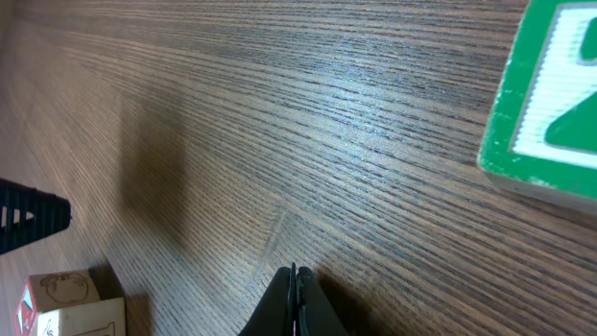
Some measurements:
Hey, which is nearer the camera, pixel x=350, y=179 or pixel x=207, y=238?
pixel x=350, y=179

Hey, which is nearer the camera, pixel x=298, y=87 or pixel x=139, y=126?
pixel x=298, y=87

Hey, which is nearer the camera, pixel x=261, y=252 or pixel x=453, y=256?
pixel x=453, y=256

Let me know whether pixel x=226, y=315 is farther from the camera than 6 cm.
Yep

